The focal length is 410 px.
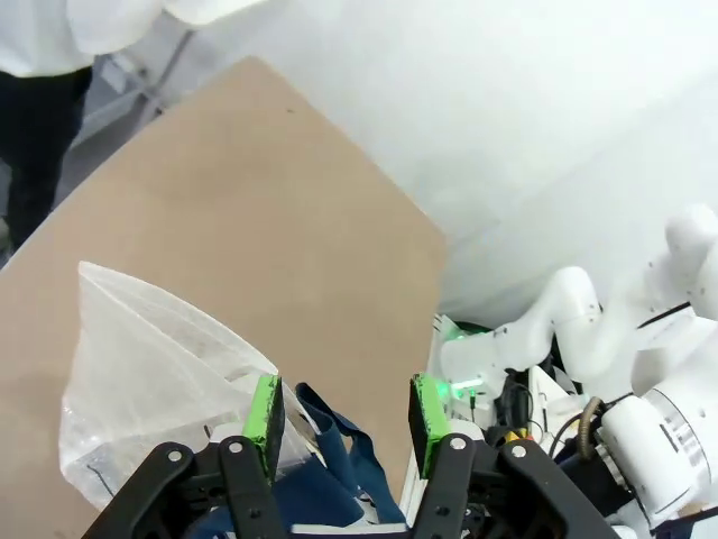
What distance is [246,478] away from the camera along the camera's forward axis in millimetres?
88

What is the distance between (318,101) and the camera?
142.2 centimetres

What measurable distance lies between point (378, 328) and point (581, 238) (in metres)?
1.26

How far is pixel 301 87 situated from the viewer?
139.8 cm

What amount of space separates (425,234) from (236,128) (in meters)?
0.46

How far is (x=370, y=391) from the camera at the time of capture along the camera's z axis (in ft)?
1.91

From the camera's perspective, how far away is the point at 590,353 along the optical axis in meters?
0.70

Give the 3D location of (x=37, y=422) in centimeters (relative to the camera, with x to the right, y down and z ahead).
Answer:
(-29.8, 13.8, 27.4)

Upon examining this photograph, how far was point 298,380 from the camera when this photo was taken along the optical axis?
50.6cm

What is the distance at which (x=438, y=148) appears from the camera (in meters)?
1.42

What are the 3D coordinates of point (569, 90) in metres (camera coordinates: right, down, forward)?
(0.704, -0.614, 1.135)

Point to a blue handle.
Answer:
[338,455]

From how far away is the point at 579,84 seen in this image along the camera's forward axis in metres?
1.11

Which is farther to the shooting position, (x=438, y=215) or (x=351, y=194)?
(x=438, y=215)

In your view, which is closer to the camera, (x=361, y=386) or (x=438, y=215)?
(x=361, y=386)

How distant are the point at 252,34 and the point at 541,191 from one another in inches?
48.72

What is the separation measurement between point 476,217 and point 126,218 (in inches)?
54.25

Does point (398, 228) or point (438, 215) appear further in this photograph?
point (438, 215)
